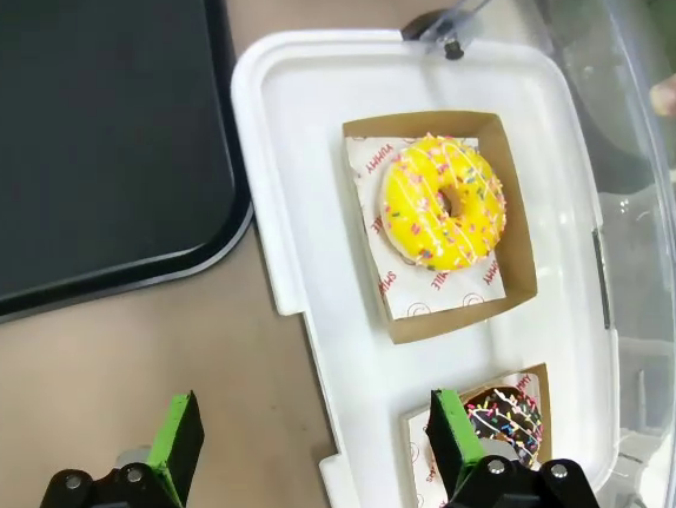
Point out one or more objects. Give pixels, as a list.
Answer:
- sprinkled chocolate donut (504, 422)

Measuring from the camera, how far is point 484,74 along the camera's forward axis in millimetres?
281

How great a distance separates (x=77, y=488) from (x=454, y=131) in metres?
0.270

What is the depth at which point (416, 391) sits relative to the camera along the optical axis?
0.838 ft

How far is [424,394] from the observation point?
0.840 feet

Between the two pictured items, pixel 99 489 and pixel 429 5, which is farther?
pixel 429 5

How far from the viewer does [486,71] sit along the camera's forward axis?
28.1 centimetres

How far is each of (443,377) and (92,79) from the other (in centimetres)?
28.4

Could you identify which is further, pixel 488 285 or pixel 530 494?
pixel 488 285

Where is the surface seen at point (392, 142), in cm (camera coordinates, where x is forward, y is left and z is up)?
(26.0, -3.4, 7.0)

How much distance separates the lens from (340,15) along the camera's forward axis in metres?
0.271

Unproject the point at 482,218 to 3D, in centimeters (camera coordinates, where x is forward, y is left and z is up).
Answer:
(25.2, -8.8, 2.2)

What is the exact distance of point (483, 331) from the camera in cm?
26.4

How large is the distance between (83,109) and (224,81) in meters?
0.086

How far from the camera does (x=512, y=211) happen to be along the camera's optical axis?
0.260m

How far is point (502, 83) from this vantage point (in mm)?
284

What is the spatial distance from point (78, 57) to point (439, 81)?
237 millimetres
